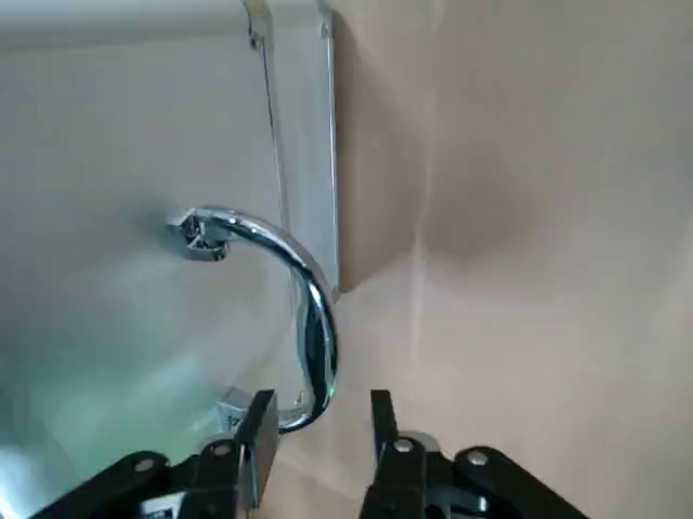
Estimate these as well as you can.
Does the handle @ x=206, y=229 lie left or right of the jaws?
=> Left, no doubt.
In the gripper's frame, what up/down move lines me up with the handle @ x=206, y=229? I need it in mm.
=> The gripper should go 66 mm up.
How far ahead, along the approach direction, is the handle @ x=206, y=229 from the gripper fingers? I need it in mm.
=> 15 mm.
